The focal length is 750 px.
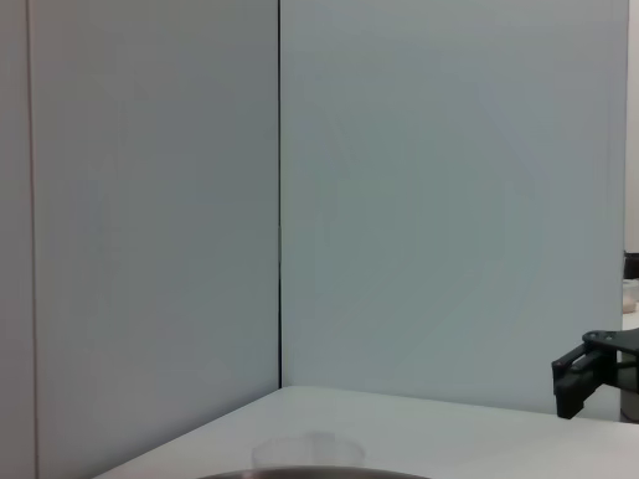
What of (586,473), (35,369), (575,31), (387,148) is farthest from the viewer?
(387,148)

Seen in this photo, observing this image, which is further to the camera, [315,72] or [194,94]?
[315,72]

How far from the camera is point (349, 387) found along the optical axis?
0.914 metres

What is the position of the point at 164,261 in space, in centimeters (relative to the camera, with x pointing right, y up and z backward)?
(-14.9, -2.1, -72.3)

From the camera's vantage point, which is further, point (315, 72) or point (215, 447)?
point (315, 72)

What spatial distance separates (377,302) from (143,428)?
31.9 cm

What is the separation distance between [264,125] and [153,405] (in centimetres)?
35.4

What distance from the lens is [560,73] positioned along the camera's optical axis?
805 mm

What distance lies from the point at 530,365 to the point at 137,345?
42.3 centimetres

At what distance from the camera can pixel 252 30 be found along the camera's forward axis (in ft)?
2.825

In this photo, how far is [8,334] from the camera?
1.817ft

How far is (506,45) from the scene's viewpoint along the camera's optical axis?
82.3cm

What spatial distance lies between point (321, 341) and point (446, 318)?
0.517 feet

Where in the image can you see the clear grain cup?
[309,451]

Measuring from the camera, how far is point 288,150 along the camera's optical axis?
0.929 m

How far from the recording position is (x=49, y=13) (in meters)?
0.580

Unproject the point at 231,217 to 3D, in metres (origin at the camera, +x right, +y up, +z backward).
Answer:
(-0.097, 0.024, -0.831)

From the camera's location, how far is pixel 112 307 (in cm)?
65.7
